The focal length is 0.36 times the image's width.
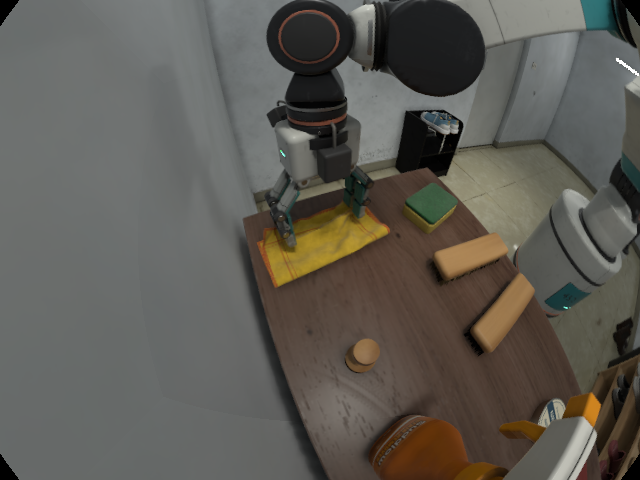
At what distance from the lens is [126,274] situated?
63 millimetres

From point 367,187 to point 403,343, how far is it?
21.4cm

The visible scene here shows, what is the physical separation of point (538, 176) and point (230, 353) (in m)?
3.317

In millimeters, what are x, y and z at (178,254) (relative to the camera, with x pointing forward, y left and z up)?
(117, 82, -8)

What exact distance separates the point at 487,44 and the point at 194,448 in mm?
362

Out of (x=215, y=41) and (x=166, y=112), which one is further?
(x=215, y=41)

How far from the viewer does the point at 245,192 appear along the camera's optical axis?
926 millimetres

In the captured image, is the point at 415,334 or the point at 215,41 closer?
the point at 415,334

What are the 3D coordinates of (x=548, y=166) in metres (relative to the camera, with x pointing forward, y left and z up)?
(2.025, -3.248, 1.045)

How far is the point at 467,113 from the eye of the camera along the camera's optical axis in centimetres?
159.4

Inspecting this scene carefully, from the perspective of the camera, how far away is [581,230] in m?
0.296

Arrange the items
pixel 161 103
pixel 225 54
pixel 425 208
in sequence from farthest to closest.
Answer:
pixel 225 54, pixel 425 208, pixel 161 103

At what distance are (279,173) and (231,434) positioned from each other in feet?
5.029

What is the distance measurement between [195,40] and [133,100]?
17.06 inches

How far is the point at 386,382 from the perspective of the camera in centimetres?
23.4

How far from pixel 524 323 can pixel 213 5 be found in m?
1.473

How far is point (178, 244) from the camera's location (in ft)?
0.397

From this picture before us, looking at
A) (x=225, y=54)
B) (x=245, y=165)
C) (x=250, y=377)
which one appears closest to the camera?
(x=250, y=377)

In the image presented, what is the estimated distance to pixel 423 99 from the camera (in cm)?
137.8

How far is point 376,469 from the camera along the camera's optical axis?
0.436ft

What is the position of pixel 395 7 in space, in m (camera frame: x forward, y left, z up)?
(0.103, -0.056, 0.173)

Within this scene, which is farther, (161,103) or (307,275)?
(307,275)

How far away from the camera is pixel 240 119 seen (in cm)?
110.9
